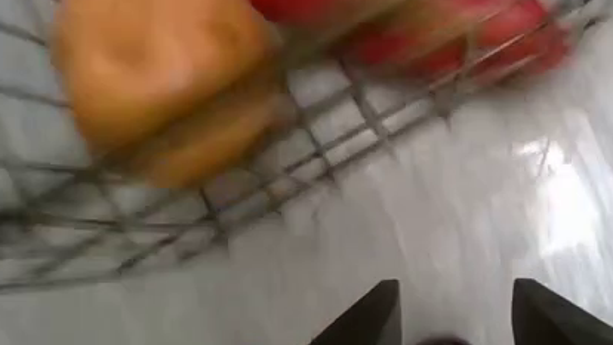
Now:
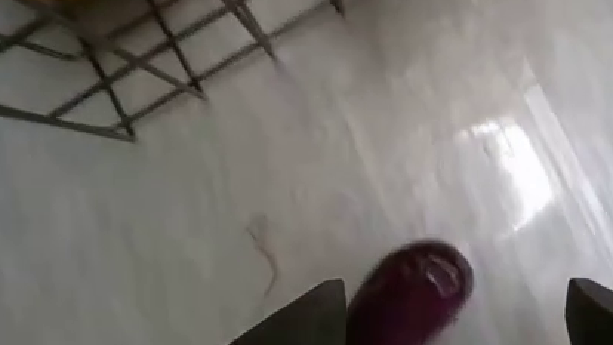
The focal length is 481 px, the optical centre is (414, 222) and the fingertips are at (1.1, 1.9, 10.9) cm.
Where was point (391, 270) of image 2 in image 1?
out of view
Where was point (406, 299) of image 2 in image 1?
out of view
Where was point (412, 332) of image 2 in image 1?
out of view
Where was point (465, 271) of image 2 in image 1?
out of view
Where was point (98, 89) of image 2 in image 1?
[206, 219]
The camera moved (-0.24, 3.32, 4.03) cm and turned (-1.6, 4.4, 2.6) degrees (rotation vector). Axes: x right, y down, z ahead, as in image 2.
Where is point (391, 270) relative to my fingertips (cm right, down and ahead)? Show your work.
Match in image 1: out of view, so can't triangulate
Estimated depth ≈ 13.0 cm
Right of the camera = (x - centre x) · depth / focal length = (391 - 414) · 13.0 / 481 = -0.6 cm
Down from the camera = (y - centre y) · depth / focal length = (270 - 222) · 13.0 / 481 = 1.3 cm
Offset = (right, down, depth) - fingertips = (-0.6, 1.3, 13.0) - (1.1, 1.9, 10.9) = (-1.7, -0.6, 2.1) cm
Would closing now pinch that exact spot? no
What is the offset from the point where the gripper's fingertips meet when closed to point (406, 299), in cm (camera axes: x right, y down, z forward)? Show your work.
Match in image 1: out of view, so can't triangulate
Estimated depth ≈ 12.5 cm
Right of the camera = (x - centre x) · depth / focal length = (406 - 414) · 12.5 / 481 = -0.2 cm
Down from the camera = (y - centre y) · depth / focal length = (299 - 222) · 12.5 / 481 = 2.0 cm
Offset = (right, down, depth) - fingertips = (-0.2, 2.0, 12.5) - (1.1, 1.9, 10.9) = (-1.3, 0.1, 1.6) cm
Would closing now pinch that exact spot? maybe
